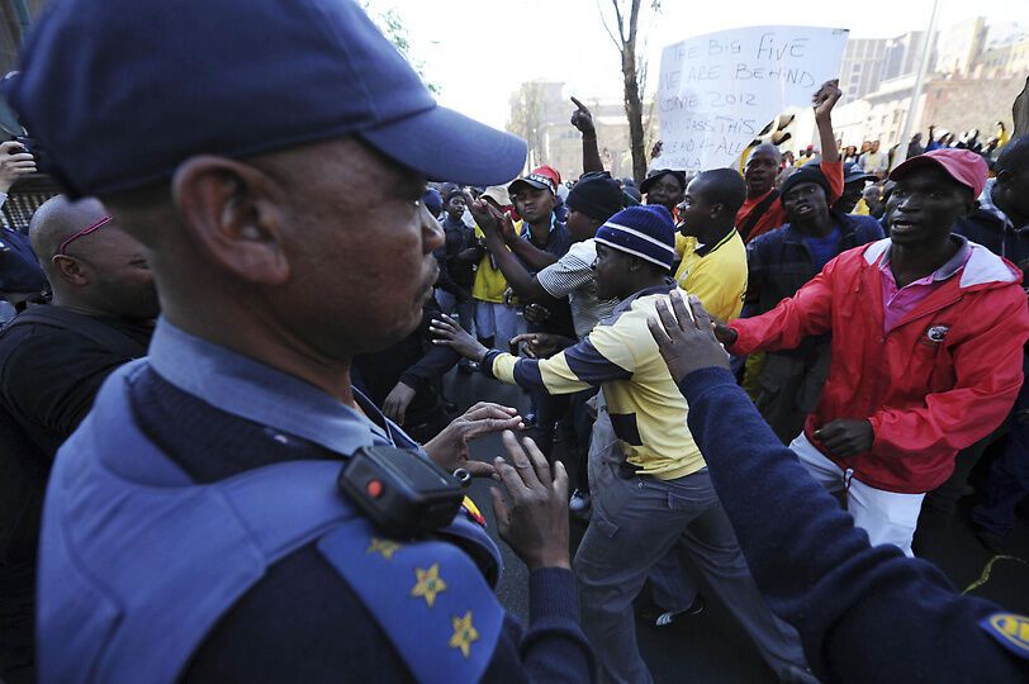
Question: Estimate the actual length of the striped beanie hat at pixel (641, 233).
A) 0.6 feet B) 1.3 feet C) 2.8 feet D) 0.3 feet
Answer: A)

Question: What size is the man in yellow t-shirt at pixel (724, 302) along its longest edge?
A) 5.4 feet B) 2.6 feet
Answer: A)

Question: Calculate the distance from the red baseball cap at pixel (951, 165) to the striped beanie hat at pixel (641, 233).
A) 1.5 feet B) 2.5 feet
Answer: B)

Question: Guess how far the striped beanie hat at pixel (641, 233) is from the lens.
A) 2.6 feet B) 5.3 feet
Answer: B)

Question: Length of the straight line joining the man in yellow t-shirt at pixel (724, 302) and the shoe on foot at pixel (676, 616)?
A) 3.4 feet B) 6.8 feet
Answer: A)

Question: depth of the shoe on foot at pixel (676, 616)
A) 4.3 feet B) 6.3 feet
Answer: B)

